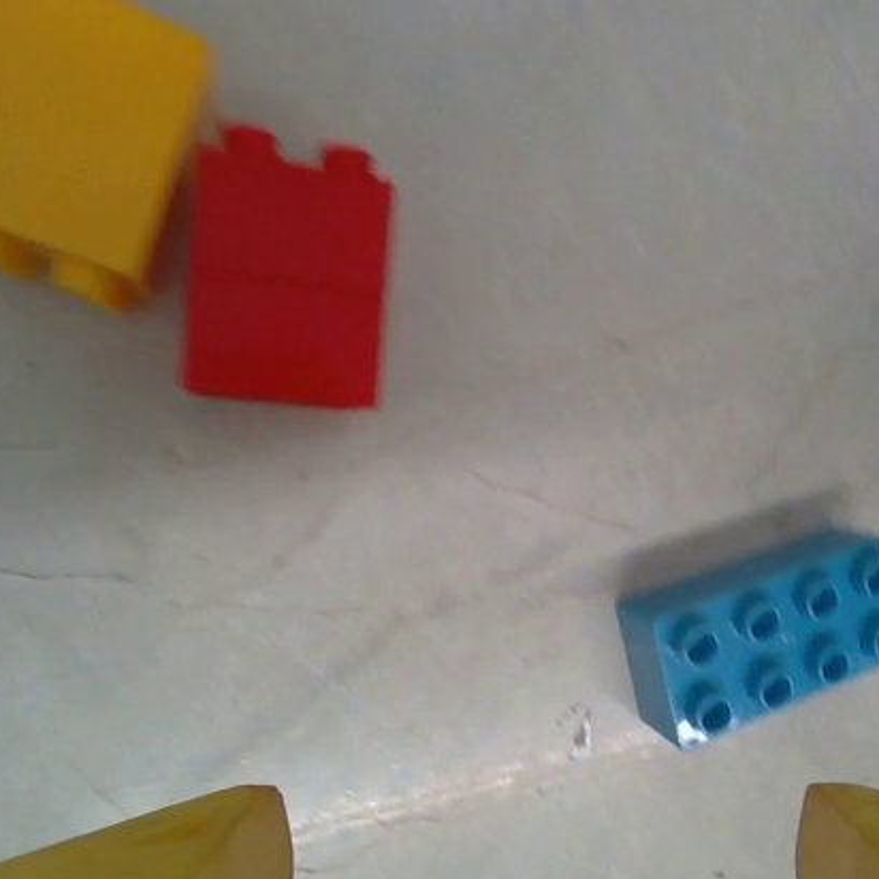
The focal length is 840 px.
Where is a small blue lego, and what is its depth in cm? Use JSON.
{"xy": [734, 641], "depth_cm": 18.6}
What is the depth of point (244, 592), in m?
0.169
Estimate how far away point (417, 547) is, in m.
0.179
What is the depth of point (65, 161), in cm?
12.3
